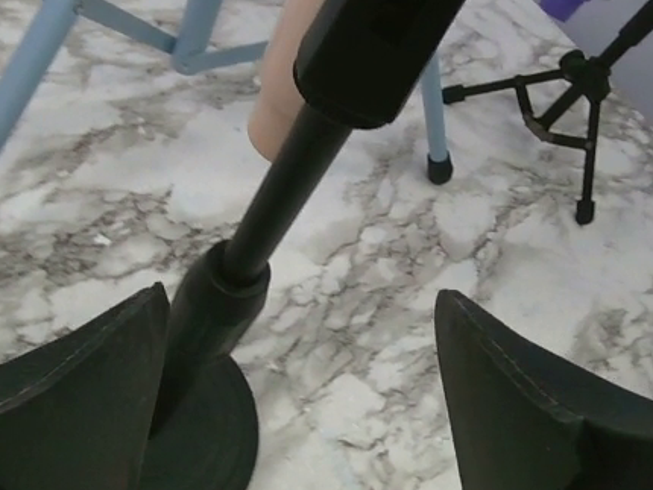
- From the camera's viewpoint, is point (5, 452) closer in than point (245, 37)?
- yep
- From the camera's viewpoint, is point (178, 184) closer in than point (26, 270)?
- nope
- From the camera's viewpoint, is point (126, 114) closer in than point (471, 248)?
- yep
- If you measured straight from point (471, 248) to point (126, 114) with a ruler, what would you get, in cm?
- 25.6 cm
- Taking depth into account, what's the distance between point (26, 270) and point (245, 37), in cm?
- 26.2 cm
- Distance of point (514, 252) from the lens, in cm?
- 45.6 cm
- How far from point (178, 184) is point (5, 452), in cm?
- 29.4 cm
